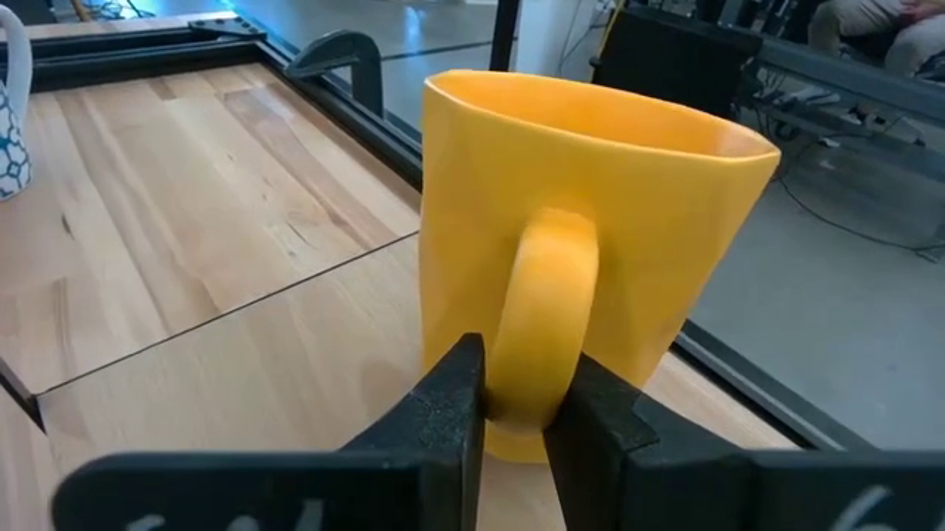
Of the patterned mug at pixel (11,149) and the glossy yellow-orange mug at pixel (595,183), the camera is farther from the patterned mug.
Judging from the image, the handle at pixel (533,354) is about 0.04 metres long.
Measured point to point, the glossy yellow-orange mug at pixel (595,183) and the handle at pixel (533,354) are 0.04 metres apart.
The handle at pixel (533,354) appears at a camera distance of 0.08 metres.
